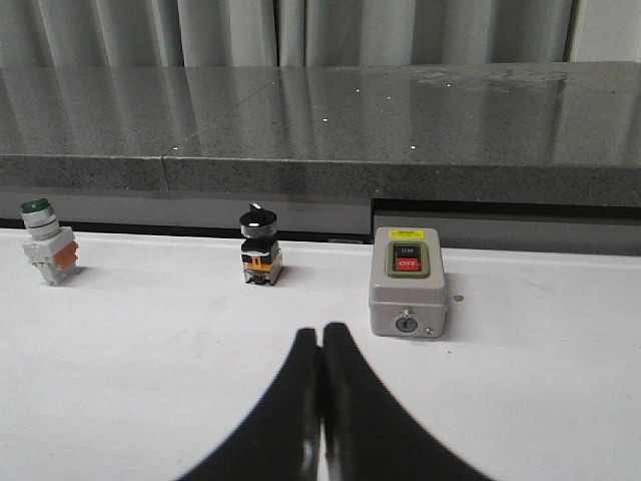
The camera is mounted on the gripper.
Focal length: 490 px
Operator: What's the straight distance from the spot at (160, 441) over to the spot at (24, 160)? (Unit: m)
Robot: ~0.39 m
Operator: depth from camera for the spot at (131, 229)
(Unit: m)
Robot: ~0.59 m
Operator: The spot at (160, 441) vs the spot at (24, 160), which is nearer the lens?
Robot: the spot at (160, 441)
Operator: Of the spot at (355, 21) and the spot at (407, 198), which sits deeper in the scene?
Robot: the spot at (355, 21)
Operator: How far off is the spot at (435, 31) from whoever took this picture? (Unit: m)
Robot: ~1.03 m
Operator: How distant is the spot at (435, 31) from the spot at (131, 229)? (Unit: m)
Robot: ~0.76 m
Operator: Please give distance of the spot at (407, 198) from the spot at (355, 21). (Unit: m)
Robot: ~0.68 m
